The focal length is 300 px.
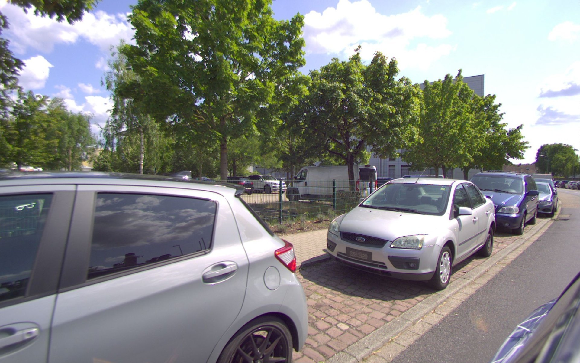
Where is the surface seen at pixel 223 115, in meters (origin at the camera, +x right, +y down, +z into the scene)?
(-1.69, -1.65, 8.16)

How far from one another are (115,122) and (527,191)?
2397cm

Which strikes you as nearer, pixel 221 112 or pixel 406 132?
pixel 221 112

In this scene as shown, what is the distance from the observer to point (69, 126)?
102 ft

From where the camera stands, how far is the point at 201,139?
7010 millimetres

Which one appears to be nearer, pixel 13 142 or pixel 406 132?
pixel 406 132

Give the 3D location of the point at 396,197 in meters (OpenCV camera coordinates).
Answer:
(2.31, 0.39, 6.26)

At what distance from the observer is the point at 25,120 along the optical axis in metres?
17.4

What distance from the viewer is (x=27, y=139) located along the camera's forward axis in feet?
61.1

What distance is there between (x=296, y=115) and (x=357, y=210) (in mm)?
8154

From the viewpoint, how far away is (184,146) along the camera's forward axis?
747 centimetres

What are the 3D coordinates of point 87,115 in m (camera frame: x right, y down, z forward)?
(-24.19, -7.31, 36.45)

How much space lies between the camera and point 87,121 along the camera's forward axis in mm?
36351

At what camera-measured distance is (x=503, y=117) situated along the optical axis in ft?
97.2

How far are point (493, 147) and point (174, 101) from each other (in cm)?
3069

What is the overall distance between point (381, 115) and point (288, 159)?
431 centimetres

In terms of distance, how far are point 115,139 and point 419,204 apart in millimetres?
21923

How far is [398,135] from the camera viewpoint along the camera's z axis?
1255 cm

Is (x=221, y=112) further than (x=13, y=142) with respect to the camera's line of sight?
No

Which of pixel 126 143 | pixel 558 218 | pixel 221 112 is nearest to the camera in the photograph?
pixel 221 112

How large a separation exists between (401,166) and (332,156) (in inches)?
1353

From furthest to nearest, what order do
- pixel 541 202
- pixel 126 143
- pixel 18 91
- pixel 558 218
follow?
pixel 126 143, pixel 18 91, pixel 558 218, pixel 541 202

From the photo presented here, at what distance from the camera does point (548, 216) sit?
13.2 metres
